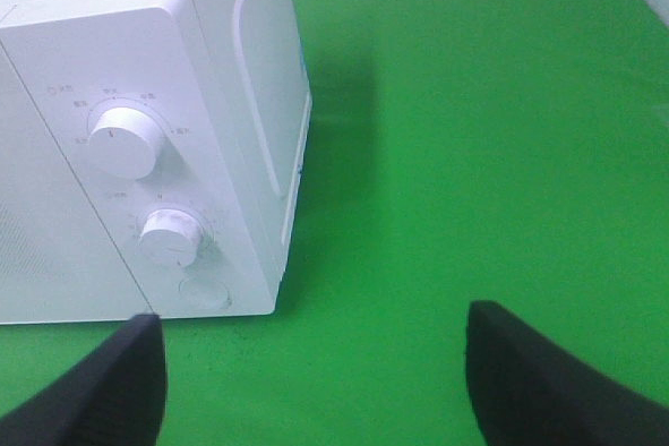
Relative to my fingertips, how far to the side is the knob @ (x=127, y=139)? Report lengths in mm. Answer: left by 93 mm
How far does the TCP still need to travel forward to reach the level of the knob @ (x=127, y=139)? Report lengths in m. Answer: 0.191 m
